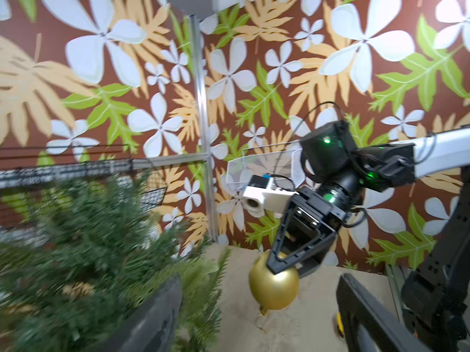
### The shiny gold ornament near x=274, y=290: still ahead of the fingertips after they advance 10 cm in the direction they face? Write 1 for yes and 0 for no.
0

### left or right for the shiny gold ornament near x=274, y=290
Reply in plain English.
The shiny gold ornament near x=274, y=290 is positioned to the gripper's right.

